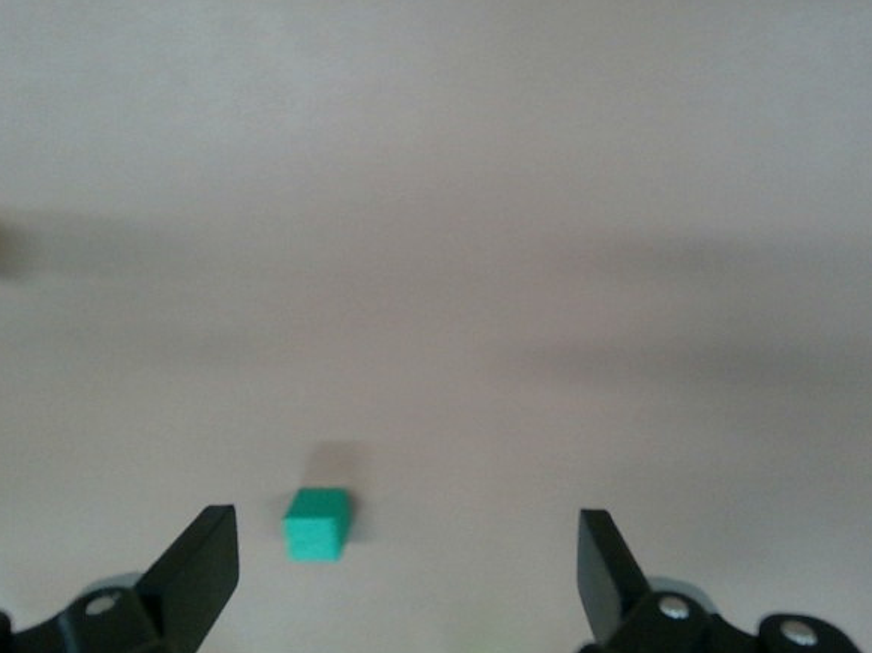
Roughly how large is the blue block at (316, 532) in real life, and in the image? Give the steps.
True size ≈ 6.6 cm
Endpoints: (316, 488), (316, 560)
Size in the image = 560 - 488 = 72 px
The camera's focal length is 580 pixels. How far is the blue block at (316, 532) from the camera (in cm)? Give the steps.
Distance from the camera = focal length · true size / size in the image = 580 · 6.6 / 72 = 53.2 cm
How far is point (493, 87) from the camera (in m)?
0.457
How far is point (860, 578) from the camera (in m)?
0.576
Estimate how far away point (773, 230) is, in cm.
47.8
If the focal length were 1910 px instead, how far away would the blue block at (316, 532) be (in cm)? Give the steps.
Distance from the camera = focal length · true size / size in the image = 1910 · 6.6 / 72 = 175.1 cm
